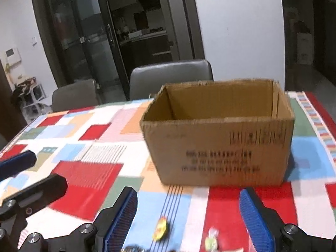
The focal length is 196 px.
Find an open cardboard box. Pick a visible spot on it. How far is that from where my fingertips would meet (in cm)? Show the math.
Where the fingertips would meet: at (190, 190), depth ≈ 12.9 cm
Open cardboard box: at (218, 137), depth ≈ 27.7 cm
Ahead = object depth - fingertip depth = 27.7 - 12.9 = 14.8 cm
Right of the fingertips ≈ 4.2 cm
Down from the fingertips ≈ -3.6 cm
Total distance = √(ahead² + right² + down²) = √(14.8² + 4.2² + (-3.6)²) = 15.8 cm
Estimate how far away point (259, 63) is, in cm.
127.8
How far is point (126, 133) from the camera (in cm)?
57.3
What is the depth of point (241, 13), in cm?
108.6
